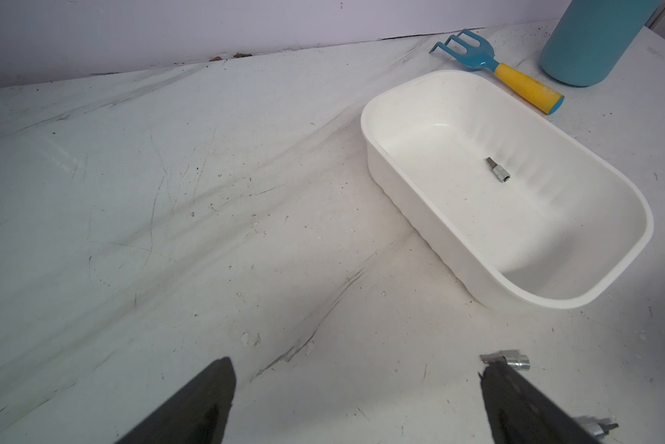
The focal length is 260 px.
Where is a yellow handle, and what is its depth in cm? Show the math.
Location: (535, 92)
Edges: (495, 71), (559, 106)
Apparent size = sqrt((559 - 495)^2 + (106 - 71)^2) = 73 px
Real size: about 10.2 cm
Depth = focal length * real size / apparent size = 260 * 10.2 / 73 = 36.3 cm
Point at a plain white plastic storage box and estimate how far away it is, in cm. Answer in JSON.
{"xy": [538, 238], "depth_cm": 26.6}
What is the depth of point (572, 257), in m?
0.251
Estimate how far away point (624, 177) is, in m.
0.224
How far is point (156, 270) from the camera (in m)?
0.246
